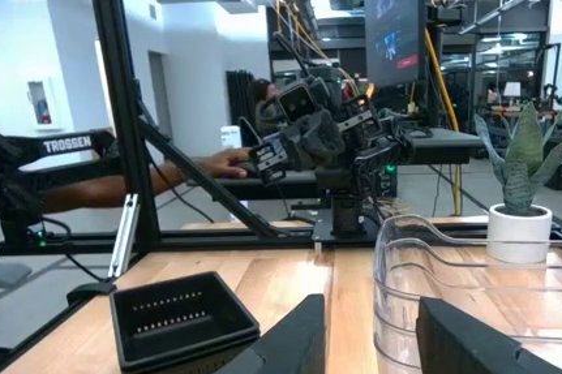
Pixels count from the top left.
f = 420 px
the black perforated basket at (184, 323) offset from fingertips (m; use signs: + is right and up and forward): -0.177, -0.195, +0.300
